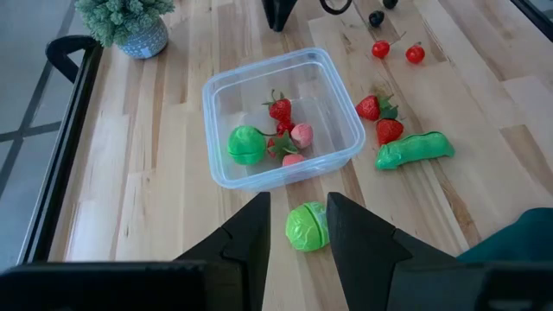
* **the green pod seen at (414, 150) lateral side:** Right.
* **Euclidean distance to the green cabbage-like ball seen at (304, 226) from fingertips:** 19.0 cm.
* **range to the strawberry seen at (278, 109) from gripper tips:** 27.4 cm.
